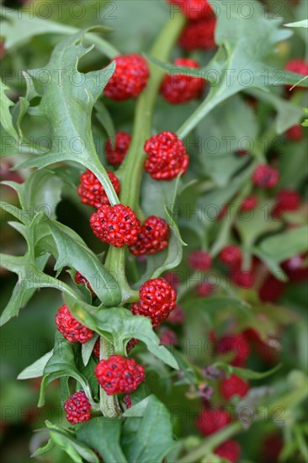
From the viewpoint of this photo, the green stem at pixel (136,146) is 0.292 m away.
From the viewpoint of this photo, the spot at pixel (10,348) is 0.353 m away.
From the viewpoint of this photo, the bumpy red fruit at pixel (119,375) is 0.240 m away.
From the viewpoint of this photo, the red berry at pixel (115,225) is 0.254 m away.
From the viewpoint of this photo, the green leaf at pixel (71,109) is 0.264 m away.
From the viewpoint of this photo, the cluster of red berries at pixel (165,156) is 0.280 m away.
